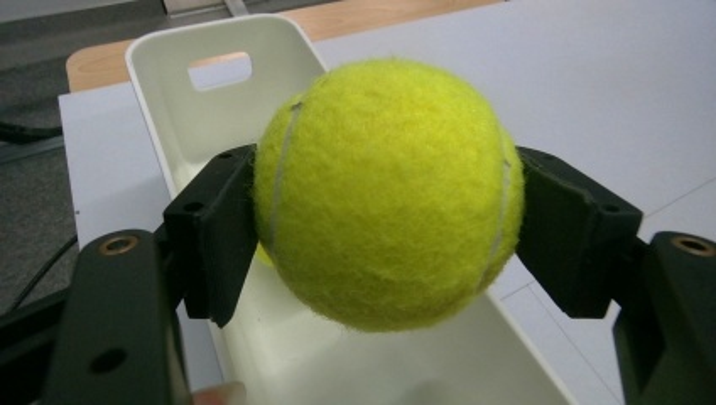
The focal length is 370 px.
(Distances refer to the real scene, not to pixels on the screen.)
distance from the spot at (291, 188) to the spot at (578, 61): 0.45 m.
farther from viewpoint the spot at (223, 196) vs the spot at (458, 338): The spot at (458, 338).
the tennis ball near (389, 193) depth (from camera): 0.06 m.
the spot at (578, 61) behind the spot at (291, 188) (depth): 0.34 m.
